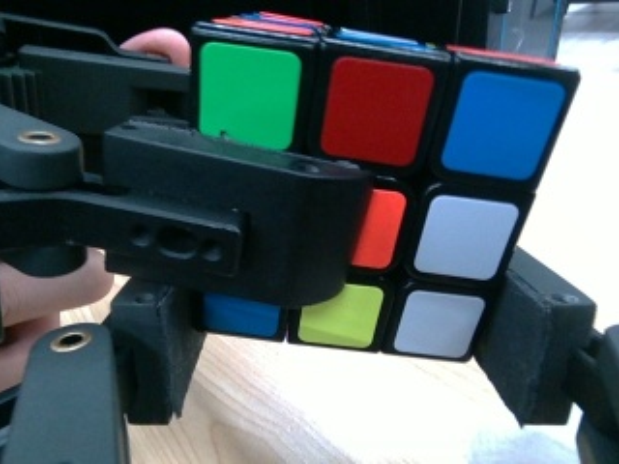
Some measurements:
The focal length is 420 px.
Where along the depth axis is the spot at (548, 279), counting from the camera? Roughly is fine. Answer: 9 cm
Measured from the camera, is the spot at (445, 66) farther than the spot at (273, 345)? (Y/N) Answer: N
What's the camera's distance to the spot at (525, 333)? Roughly is fine. Answer: 8 cm
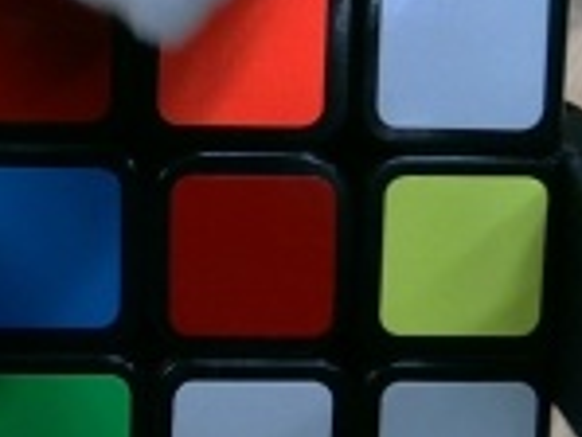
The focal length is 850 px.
Where along the depth axis is the spot at (380, 360), counting from the camera? Roughly is fine. Answer: 9 cm
What's the camera's distance to the spot at (17, 314)? Roughly is fine. Answer: 8 cm
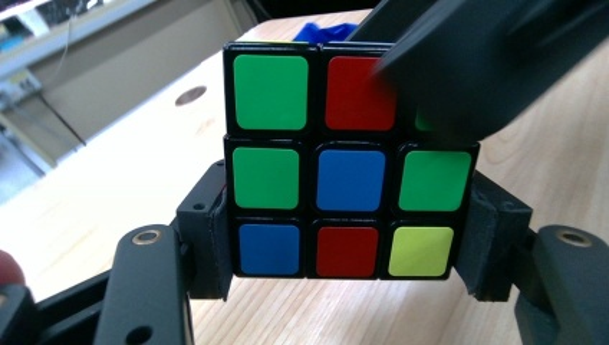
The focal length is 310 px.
Where along the depth axis is the spot at (250, 140), counting from the camera? Roughly is fine. Answer: 7 cm
What's the camera's distance to the spot at (466, 26)? Roughly is fine. Answer: 6 cm
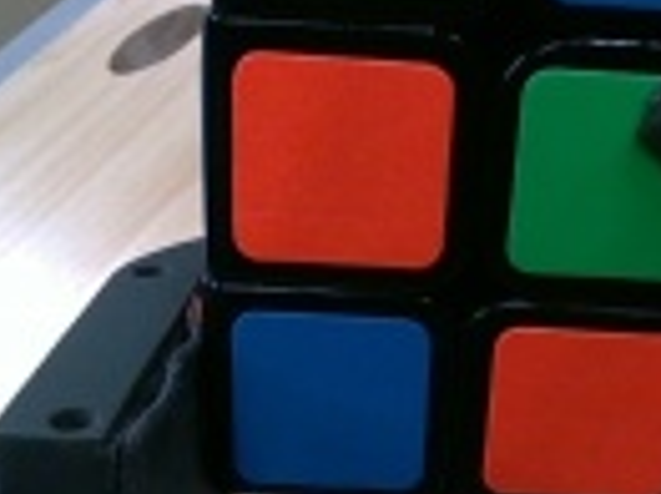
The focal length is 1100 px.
Where along the depth axis is the spot at (502, 47), counting from the camera? Roughly is fine. Answer: 8 cm
What's the camera's distance to the spot at (436, 294)? Roughly is fine. Answer: 9 cm
